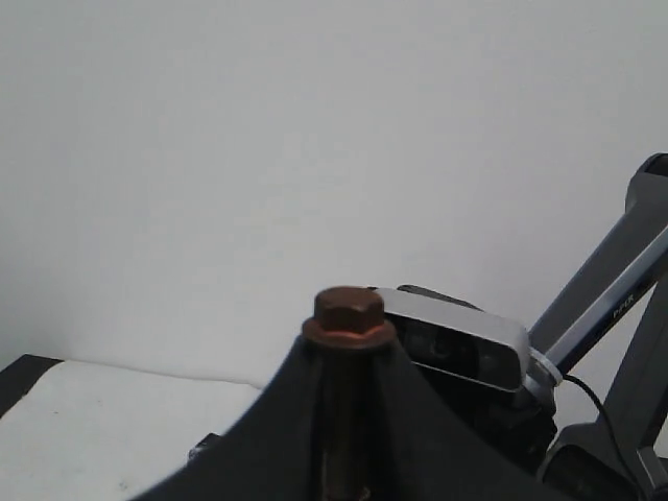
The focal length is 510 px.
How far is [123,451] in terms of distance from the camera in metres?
0.619

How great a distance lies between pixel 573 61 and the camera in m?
0.593

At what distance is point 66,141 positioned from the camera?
2.137 ft

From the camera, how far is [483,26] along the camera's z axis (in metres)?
0.581

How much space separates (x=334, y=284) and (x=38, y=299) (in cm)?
41.9

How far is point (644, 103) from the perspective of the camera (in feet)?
1.994

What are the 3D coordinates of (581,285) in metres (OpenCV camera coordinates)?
(0.186, 0.043, 0.391)

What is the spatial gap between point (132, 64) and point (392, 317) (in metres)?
0.523

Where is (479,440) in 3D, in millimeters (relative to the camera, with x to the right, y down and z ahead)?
(21, 31, 77)

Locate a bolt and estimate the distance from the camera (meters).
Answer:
[348, 313], 0.104 meters

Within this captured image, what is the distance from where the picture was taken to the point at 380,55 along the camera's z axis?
0.594 meters

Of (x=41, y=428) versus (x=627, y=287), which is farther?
(x=41, y=428)

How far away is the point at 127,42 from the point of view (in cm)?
60.3

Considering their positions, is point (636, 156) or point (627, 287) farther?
point (636, 156)

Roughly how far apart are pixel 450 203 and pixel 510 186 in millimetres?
76

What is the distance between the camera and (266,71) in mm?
610

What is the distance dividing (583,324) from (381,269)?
1.127ft

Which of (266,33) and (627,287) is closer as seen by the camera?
(627,287)
